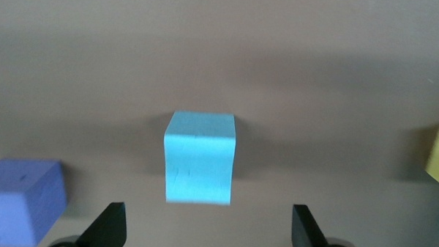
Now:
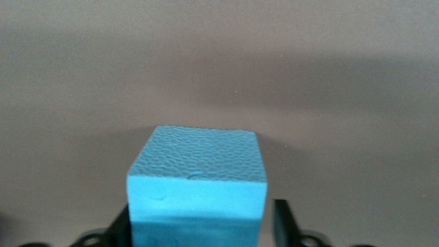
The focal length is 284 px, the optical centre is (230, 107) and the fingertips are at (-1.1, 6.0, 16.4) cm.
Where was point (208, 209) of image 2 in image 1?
[205, 153]
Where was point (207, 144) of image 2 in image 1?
[204, 121]
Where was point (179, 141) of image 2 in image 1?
[189, 119]
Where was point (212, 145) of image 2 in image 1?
[207, 122]
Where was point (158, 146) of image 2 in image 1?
[177, 122]
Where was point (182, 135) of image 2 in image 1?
[190, 116]
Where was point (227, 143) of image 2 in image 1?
[216, 120]
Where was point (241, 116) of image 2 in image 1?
[225, 105]
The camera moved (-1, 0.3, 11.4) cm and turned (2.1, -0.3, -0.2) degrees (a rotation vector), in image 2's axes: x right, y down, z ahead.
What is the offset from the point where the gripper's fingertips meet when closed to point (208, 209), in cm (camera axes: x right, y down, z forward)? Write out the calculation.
In image 1: (205, 153)
Lens distortion: small
With the camera's turn undone = (205, 153) rotated by (-2.1, 0.3, 0.2) degrees = (206, 164)
Parallax in y = 164 - 209 = -45 px
Pixels from centre = 164 - 107 = 57 px
Depth = (focal length * move down - pixels from centre * move ahead) / parallax = (284 * 0.3 - 57 * 11.4) / (-45) = (85.2 - 649.8) / (-45) = -564.6 / (-45) = 12.5 cm
Right of the camera = (x - centre x) * depth / focal length = (208 - 230) * 12.5 / 284 = -1.0 cm
Down from the camera = (y - centre y) * depth / focal length = (209 - 107) * 12.5 / 284 = 4.5 cm
Offset = (right, down, depth) - fingertips = (-1.0, 4.5, 12.5) - (-1.1, 6.0, 16.4) = (0.1, -1.5, -3.9) cm
Between the fingers? no
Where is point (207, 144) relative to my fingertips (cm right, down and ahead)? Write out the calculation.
In image 1: (204, 121)
Lens distortion: small
With the camera's turn undone = (204, 121) rotated by (-2.1, 0.3, 0.2) degrees = (205, 131)
Parallax in y = 131 - 144 = -13 px
Pixels from centre = 131 - 107 = 24 px
Depth = (focal length * move down - pixels from centre * move ahead) / parallax = (284 * 0.3 - 24 * 11.4) / (-13) = (85.2 - 273.6) / (-13) = -188.4 / (-13) = 14.5 cm
Right of the camera = (x - centre x) * depth / focal length = (207 - 230) * 14.5 / 284 = -1.2 cm
Down from the camera = (y - centre y) * depth / focal length = (144 - 107) * 14.5 / 284 = 1.9 cm
Offset = (right, down, depth) - fingertips = (-1.2, 1.9, 14.5) - (-1.1, 6.0, 16.4) = (-0.1, -4.1, -1.9) cm
Between the fingers? no
